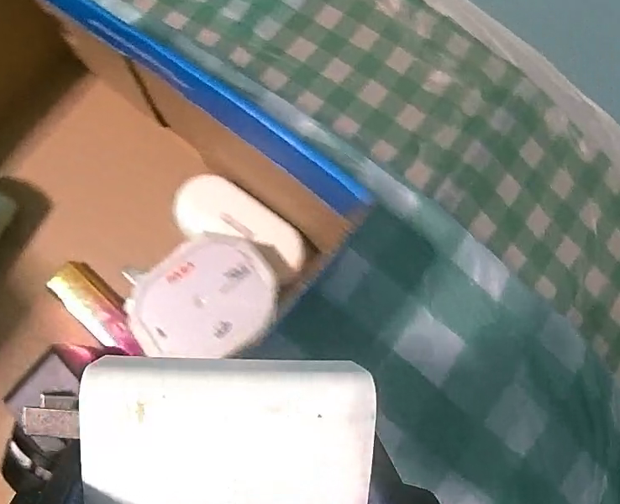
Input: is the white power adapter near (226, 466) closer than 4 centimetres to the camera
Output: nope
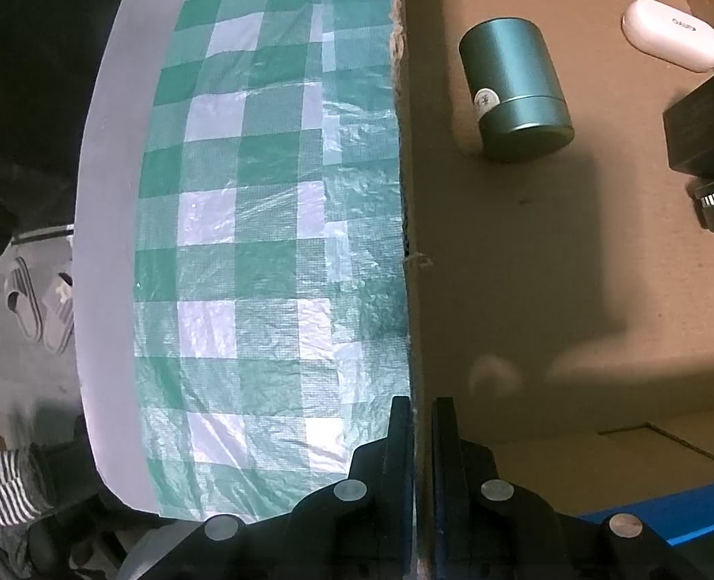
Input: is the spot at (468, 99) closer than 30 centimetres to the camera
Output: yep
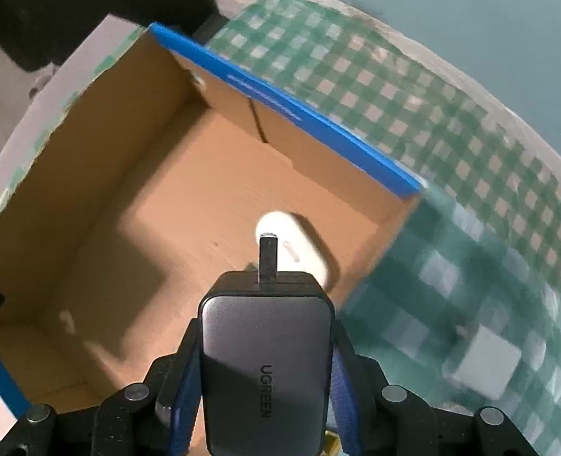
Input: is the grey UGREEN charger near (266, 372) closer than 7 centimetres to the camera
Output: nope
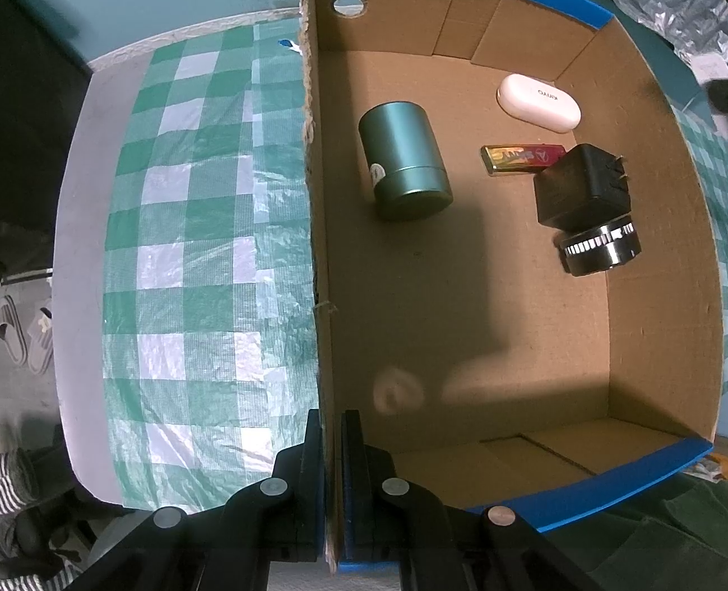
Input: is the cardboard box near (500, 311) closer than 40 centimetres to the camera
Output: yep
